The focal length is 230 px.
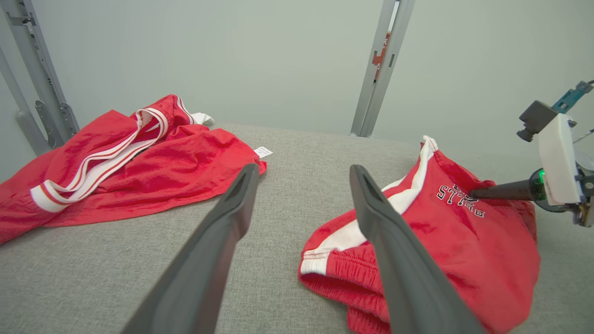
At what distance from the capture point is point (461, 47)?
0.624m

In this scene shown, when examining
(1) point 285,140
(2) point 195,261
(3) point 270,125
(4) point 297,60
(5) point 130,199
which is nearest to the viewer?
(2) point 195,261

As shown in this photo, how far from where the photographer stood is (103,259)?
191 millimetres

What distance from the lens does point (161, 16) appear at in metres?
0.602

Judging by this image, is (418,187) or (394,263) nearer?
(394,263)

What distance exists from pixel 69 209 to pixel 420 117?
846 millimetres

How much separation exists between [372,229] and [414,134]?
79.7 centimetres

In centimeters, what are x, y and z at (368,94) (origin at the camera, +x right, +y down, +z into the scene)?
(22.4, -20.3, 70.5)

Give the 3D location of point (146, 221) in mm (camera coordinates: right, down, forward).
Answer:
(-153, 63, 226)

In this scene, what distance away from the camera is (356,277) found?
0.520 feet

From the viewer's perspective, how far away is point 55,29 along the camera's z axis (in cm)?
61.4

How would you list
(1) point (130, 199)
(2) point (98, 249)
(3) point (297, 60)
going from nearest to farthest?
(2) point (98, 249)
(1) point (130, 199)
(3) point (297, 60)

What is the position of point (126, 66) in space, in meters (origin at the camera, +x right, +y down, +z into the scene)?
(-0.521, -0.285, 0.673)

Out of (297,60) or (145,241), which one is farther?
(297,60)

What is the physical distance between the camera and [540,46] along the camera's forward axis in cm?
61.2

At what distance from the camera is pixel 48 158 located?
0.852 ft

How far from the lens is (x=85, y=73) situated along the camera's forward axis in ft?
2.246

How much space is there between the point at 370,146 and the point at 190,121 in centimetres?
30.6

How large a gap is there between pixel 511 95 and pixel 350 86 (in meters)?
0.518

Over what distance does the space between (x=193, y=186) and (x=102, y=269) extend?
0.347 ft

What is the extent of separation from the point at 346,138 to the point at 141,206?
34.4cm

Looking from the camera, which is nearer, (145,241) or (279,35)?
(145,241)

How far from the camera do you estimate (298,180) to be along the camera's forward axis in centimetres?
29.9
